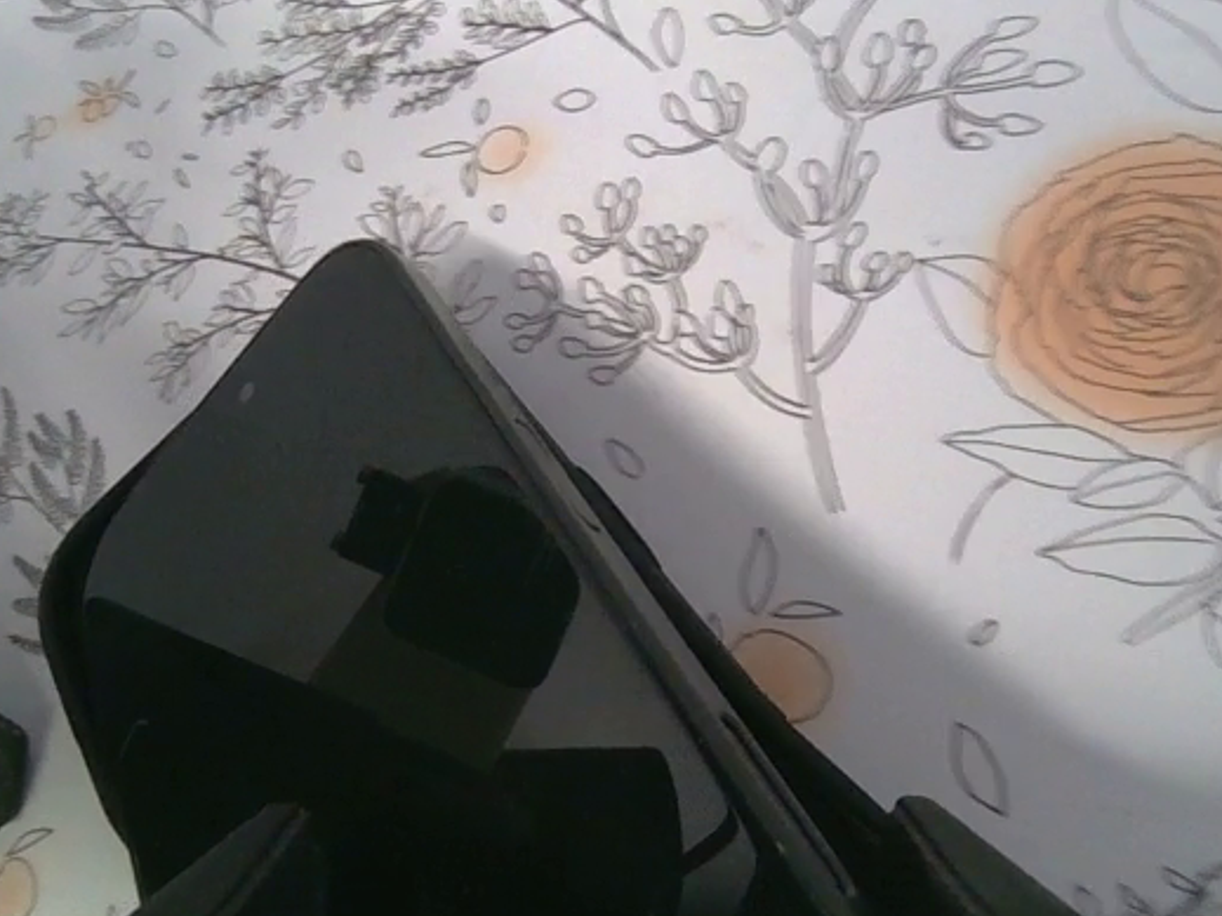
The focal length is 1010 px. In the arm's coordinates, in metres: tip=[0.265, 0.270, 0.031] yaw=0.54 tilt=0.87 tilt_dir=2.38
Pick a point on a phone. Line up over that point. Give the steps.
Phone: pixel (361, 403)
Spot straight below the gripper: (630, 870)
Error right in the image ≈ -0.038 m
Error up in the image ≈ 0.060 m
Image right, in the arm's axes = (cos(yaw), sin(yaw)) = (cos(0.54), sin(0.54)) = (0.858, 0.514)
Image up, in the arm's axes = (-sin(yaw), cos(yaw)) = (-0.514, 0.858)
Move = error right × image right + error up × image up = -0.038 × (0.858, 0.514) + 0.060 × (-0.514, 0.858) = (-0.063, 0.032) m
Goal = tip + move = (0.265, 0.270) + (-0.063, 0.032) = (0.202, 0.302) m
Length of the move = √((-0.063)² + 0.032²) = 0.071 m
Lined up to begin with (within 0.02 m)? 0.071 ≥ 0.02, so no
